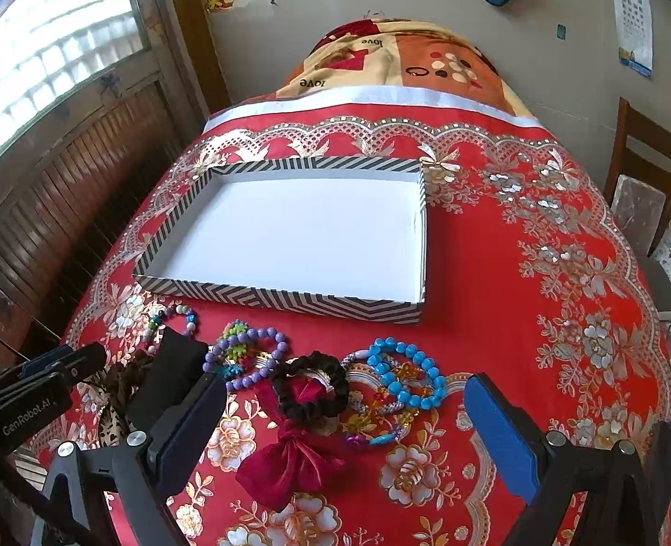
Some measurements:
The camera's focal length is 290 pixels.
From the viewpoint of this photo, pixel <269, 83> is seventy-seven centimetres away.
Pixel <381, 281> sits twenty-eight centimetres from the camera.
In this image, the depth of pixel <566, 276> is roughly twenty-six centimetres.
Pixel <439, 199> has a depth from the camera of thirty-six centimetres.
